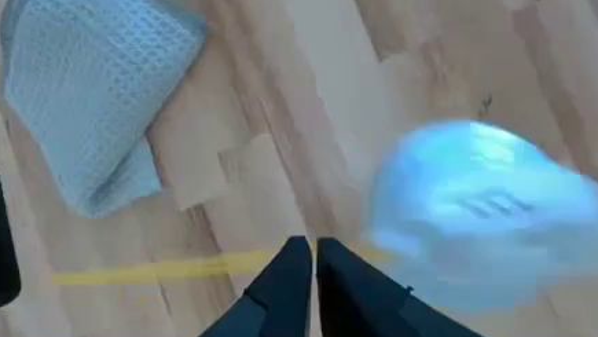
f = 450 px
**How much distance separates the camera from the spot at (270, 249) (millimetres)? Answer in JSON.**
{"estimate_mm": 326}

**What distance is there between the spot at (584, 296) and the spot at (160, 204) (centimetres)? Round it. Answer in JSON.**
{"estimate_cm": 30}

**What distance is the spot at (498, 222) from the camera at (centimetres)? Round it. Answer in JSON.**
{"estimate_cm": 12}

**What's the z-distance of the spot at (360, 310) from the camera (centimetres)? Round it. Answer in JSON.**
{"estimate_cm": 7}

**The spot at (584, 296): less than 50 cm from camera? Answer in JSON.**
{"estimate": true}

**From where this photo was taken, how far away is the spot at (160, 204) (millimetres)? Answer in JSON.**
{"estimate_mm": 343}

